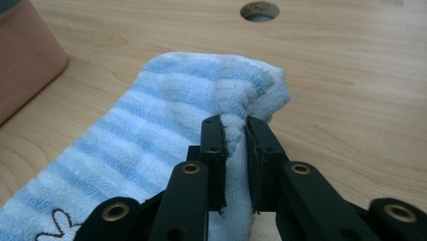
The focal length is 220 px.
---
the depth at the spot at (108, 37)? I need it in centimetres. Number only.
27.4
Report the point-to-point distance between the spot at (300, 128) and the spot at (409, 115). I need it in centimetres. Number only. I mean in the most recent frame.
8.5
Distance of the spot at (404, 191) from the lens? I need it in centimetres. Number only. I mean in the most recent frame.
13.9
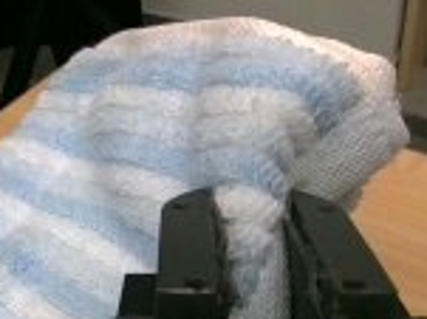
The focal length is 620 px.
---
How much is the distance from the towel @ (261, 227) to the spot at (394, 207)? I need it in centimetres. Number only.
29.5
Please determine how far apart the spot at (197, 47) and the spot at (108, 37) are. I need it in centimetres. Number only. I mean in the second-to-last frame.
12.1
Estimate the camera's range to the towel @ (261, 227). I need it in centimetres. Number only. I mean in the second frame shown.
10.1
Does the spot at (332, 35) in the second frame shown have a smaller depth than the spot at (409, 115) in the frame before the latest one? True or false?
false
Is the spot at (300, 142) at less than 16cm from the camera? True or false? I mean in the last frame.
true
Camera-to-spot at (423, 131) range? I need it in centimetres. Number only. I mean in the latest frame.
138.3
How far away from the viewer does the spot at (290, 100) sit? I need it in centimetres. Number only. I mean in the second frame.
11.9
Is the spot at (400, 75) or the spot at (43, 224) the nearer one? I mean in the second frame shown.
spot at (43, 224)
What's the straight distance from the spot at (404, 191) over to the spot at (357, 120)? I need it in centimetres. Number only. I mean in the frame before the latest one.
5.7
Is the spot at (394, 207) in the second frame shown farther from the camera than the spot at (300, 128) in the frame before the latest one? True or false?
true
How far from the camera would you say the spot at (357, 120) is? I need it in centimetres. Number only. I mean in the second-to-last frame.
17.1
